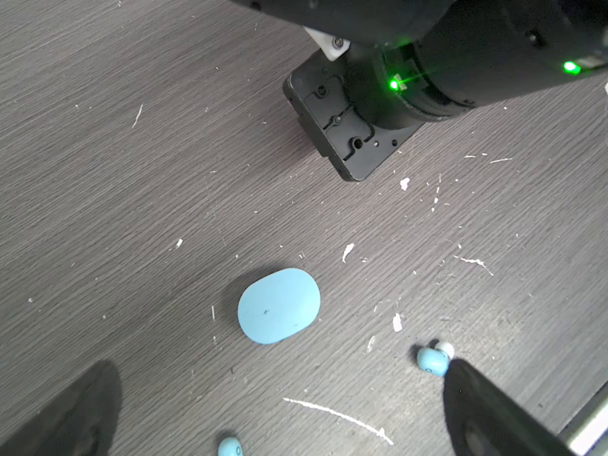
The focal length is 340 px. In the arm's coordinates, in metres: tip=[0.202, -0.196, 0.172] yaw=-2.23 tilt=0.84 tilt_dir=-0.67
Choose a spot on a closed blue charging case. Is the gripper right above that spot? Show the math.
Closed blue charging case: at (278, 304)
Going straight down, the gripper lands at: (271, 350)
Offset right in the image ≈ 0.005 m
Offset up in the image ≈ 0.028 m
Image right, in the arm's axes = (cos(yaw), sin(yaw)) = (cos(-2.23), sin(-2.23)) = (-0.612, -0.790)
Image up, in the arm's axes = (-sin(yaw), cos(yaw)) = (0.790, -0.612)
Move = offset right × image right + offset up × image up = 0.005 × (-0.612, -0.790) + 0.028 × (0.790, -0.612) = (0.019, -0.021) m
New position = tip + move = (0.202, -0.196) + (0.019, -0.021) = (0.221, -0.217) m
Distance to move = √(0.019² + (-0.021)²) = 0.028 m
Lined up (within 0.02 m)? 0.028 ≥ 0.02, so no
